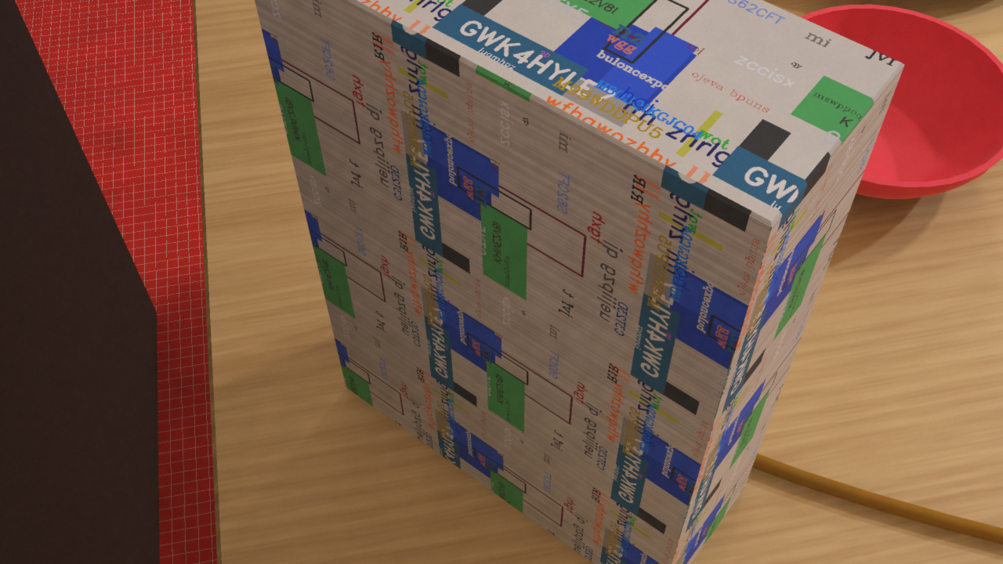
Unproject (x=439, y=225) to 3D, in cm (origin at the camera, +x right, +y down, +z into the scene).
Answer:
(-1.7, -1.6, 30.7)

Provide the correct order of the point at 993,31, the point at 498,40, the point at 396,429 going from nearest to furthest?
the point at 498,40 → the point at 396,429 → the point at 993,31

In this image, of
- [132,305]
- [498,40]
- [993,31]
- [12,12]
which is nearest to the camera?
[498,40]

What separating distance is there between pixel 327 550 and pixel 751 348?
0.202 metres

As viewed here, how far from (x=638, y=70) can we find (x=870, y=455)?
244 mm

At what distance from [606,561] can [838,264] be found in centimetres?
18.0

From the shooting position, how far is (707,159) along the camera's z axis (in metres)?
0.230

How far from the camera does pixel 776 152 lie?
231mm

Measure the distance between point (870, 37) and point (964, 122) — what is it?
0.062m

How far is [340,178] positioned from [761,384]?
13.7cm

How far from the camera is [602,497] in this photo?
35.8 cm

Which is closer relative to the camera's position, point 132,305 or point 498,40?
point 498,40

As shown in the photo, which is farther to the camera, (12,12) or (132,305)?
(132,305)

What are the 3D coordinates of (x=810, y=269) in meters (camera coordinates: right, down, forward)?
(0.080, -0.003, 0.285)

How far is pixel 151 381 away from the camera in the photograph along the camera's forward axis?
1209 mm

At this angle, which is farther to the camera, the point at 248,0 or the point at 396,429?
the point at 248,0

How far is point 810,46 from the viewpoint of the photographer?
25.0 cm

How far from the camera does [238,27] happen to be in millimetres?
582

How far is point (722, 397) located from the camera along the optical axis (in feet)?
0.902

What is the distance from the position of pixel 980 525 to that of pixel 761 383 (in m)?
0.148

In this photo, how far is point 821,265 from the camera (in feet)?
0.973

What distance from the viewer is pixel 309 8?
275mm

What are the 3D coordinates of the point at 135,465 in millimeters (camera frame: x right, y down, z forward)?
(-359, 180, 1077)
